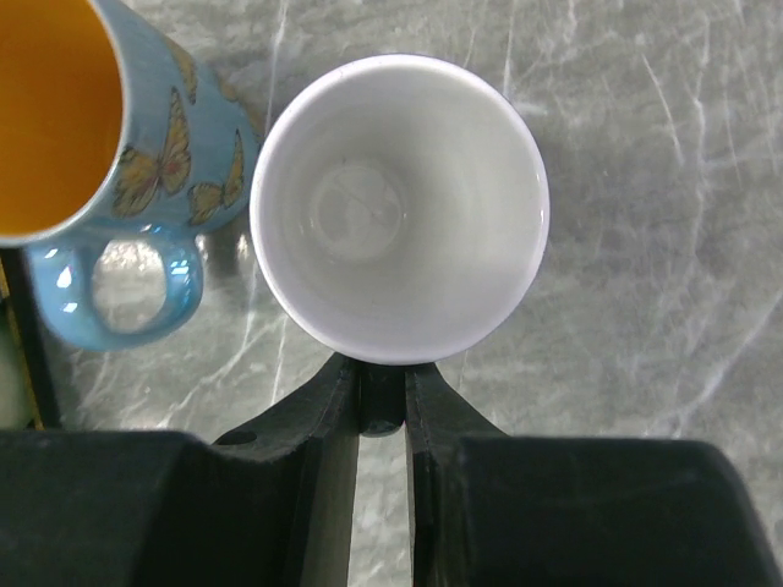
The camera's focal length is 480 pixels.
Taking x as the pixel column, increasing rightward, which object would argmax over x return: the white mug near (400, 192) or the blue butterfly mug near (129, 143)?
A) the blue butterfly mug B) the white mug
B

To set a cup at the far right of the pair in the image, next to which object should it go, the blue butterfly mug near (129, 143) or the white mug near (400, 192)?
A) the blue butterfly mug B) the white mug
B

